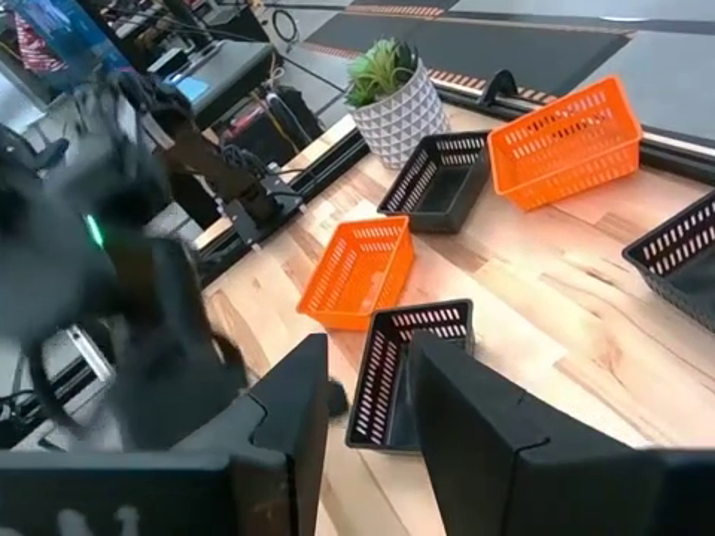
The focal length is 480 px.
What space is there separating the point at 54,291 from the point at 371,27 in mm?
3974

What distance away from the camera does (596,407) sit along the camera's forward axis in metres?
0.43

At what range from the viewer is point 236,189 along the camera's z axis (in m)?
0.76

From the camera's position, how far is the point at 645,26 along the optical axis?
2.15m

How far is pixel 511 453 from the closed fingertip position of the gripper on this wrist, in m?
0.05

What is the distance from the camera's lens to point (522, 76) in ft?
7.68

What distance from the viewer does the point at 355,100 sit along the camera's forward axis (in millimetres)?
753

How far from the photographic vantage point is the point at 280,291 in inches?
29.65

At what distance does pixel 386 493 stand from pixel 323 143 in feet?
2.36

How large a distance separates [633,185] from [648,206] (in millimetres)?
38

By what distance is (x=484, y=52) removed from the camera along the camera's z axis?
266.7 cm

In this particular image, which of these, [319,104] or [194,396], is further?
[319,104]

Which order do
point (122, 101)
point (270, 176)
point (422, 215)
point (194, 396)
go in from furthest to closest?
1. point (270, 176)
2. point (422, 215)
3. point (122, 101)
4. point (194, 396)

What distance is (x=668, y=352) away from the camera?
0.43 m

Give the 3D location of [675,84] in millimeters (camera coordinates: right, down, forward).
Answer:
(1156, -671, 1840)

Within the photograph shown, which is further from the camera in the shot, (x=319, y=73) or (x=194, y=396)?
(x=319, y=73)

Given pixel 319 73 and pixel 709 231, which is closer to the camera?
pixel 709 231

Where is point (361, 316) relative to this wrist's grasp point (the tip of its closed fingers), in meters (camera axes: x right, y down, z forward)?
(0.000, 0.036, 0.444)

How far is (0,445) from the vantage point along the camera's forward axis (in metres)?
0.85

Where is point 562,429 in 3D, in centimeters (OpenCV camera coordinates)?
(2.7, 2.1, 6.6)

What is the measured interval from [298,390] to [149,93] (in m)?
0.49

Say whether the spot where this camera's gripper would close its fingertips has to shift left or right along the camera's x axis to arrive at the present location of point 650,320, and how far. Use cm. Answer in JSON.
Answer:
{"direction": "right", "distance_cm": 26.0}

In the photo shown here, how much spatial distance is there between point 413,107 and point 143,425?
2.004 ft

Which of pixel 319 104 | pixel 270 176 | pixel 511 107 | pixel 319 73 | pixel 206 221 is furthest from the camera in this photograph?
pixel 319 73

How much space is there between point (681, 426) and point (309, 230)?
1.898 ft

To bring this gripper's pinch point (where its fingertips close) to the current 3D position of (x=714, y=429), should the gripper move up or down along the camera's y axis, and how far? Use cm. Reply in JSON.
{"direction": "down", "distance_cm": 10.2}

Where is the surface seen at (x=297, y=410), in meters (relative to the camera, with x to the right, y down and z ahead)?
(-0.009, 0.020, 0.069)
